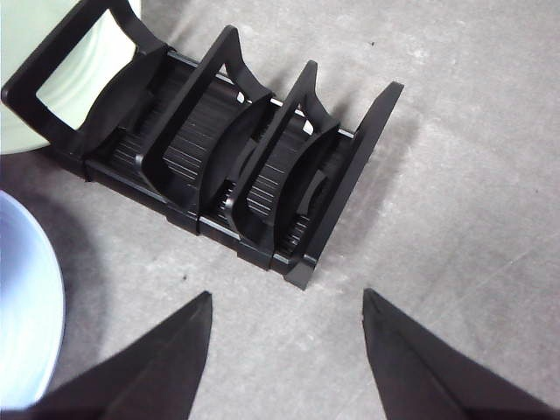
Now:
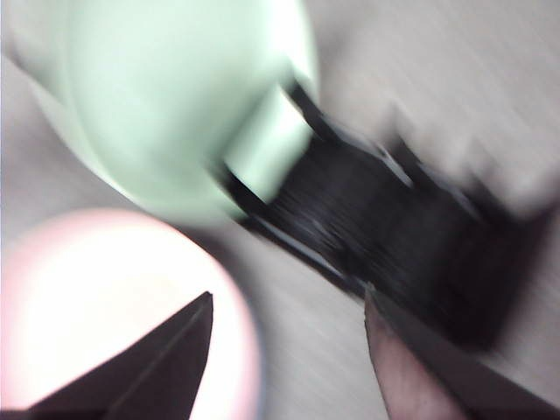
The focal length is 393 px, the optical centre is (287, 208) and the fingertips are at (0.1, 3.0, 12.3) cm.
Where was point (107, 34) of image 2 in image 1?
out of view
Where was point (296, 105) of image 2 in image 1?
[117, 21]
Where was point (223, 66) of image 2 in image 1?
out of view
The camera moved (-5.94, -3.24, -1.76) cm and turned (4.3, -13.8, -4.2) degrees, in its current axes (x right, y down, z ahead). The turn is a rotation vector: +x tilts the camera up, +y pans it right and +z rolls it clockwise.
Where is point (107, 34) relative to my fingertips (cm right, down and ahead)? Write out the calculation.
Same point in image 1: out of view, so can't triangulate
Depth by eye ~ 24.5 cm
Right of the camera = (x - centre x) * depth / focal length = (107 - 287) * 24.5 / 393 = -11.2 cm
Down from the camera = (y - centre y) * depth / focal length = (34 - 208) * 24.5 / 393 = -10.8 cm
Offset = (right, down, depth) - fingertips = (-11.2, -10.8, 24.5) - (0.1, 3.0, 12.3) = (-11.3, -13.8, 12.2) cm
Is that point where the fingertips would close? no
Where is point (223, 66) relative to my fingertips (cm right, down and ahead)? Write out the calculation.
Same point in image 1: out of view, so can't triangulate
Depth by eye ~ 31.7 cm
Right of the camera = (x - centre x) * depth / focal length = (223 - 287) * 31.7 / 393 = -5.2 cm
Down from the camera = (y - centre y) * depth / focal length = (66 - 208) * 31.7 / 393 = -11.5 cm
Offset = (right, down, depth) - fingertips = (-5.2, -11.5, 31.7) - (0.1, 3.0, 12.3) = (-5.3, -14.5, 19.4) cm
Is that point where the fingertips would close? no
